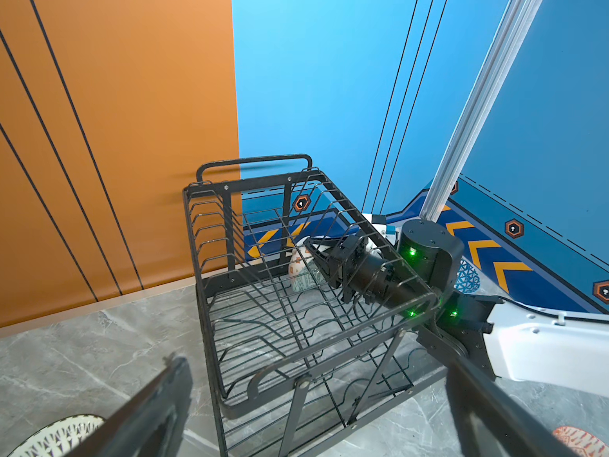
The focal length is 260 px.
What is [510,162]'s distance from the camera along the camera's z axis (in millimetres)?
603

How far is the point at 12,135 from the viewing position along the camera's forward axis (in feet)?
1.117

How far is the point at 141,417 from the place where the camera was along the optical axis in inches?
2.75

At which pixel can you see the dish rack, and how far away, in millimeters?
(255, 182), 393 millimeters

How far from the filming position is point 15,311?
0.475m

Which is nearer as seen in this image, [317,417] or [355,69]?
[317,417]

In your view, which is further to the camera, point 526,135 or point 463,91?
point 463,91

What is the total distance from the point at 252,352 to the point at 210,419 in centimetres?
9.9

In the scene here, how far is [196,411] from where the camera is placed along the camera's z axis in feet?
1.274

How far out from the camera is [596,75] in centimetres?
44.7

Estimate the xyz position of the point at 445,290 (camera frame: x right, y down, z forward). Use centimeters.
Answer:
(16.3, 6.6, 29.4)

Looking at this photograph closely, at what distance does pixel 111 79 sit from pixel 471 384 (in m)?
0.456

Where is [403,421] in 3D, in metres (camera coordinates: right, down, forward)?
(0.151, 0.272, 0.394)

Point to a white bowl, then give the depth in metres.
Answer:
[56, 437], 0.322 metres

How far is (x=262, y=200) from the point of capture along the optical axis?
552 millimetres

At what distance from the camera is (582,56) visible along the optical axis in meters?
0.458

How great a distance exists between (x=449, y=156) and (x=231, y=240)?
2.078 ft

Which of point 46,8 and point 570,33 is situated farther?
point 570,33

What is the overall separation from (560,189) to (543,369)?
0.488 metres
